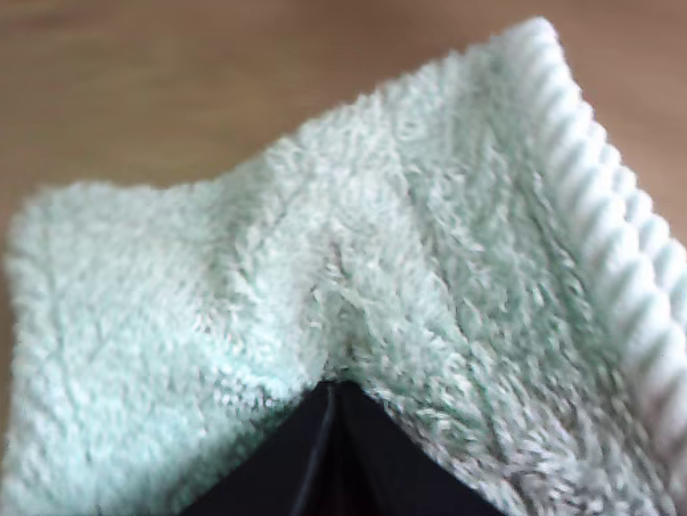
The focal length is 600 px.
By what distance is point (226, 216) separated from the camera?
5.59 inches

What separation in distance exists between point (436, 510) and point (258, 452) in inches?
1.18

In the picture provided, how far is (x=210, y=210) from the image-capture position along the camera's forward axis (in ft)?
0.47

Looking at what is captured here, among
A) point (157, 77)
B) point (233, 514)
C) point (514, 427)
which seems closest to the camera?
point (233, 514)

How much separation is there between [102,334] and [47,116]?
7.8 centimetres

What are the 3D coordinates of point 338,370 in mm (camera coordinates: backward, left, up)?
(-128, 1, -24)

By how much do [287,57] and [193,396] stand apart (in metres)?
0.09

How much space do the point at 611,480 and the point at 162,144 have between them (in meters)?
0.13

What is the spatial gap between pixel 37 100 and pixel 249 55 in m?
0.06

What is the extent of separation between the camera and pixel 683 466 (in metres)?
0.10

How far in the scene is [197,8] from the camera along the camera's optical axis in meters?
0.18

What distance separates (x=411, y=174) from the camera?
0.14m

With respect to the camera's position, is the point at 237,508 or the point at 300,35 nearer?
the point at 237,508

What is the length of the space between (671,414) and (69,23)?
18.8cm

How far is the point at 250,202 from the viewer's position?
0.459 feet

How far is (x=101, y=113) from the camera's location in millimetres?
167

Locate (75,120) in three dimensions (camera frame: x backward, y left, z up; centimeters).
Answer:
(-16.8, 7.5, 3.8)

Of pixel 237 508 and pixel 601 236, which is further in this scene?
pixel 601 236

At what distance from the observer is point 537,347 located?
4.75 inches

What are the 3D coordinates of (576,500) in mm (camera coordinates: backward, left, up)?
(-109, -42, -44)

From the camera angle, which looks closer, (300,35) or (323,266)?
(323,266)

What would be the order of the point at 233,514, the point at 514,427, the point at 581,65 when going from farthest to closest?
the point at 581,65 > the point at 514,427 > the point at 233,514

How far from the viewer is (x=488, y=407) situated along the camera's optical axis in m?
0.12
